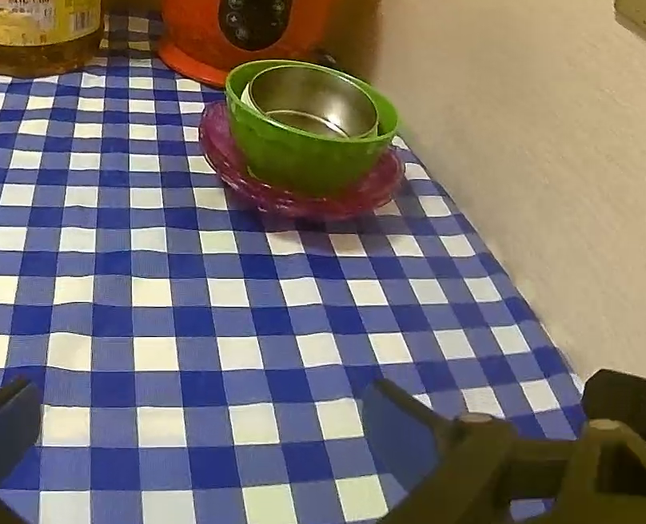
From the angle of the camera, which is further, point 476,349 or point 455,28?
point 455,28

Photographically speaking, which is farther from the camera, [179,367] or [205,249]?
[205,249]

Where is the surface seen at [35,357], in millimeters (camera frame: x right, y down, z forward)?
(-176, 61, 336)

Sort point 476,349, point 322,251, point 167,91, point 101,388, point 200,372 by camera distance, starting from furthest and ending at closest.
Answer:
1. point 167,91
2. point 322,251
3. point 476,349
4. point 200,372
5. point 101,388

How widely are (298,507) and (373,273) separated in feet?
0.716

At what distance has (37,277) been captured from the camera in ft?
1.266

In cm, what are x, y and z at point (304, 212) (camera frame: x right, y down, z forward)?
(-1.4, -3.8, 46.5)

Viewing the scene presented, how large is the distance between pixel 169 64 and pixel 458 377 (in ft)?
1.613

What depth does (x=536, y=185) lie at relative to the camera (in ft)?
1.648

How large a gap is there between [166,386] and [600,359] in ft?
1.084

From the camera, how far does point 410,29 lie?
659 mm

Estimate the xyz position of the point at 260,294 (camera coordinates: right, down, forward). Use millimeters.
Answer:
(-45, 23, 432)

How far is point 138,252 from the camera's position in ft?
1.419

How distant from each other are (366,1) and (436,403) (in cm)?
55.6

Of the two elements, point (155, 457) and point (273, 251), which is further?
point (273, 251)

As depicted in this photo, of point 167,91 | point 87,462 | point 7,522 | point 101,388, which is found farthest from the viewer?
point 167,91

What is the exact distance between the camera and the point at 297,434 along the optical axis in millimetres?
350

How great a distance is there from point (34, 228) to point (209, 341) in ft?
0.552

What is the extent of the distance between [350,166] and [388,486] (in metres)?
0.240

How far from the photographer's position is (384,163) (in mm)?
529

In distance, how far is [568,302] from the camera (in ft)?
1.553

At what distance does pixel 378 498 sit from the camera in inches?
12.93

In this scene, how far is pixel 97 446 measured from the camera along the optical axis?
304 mm
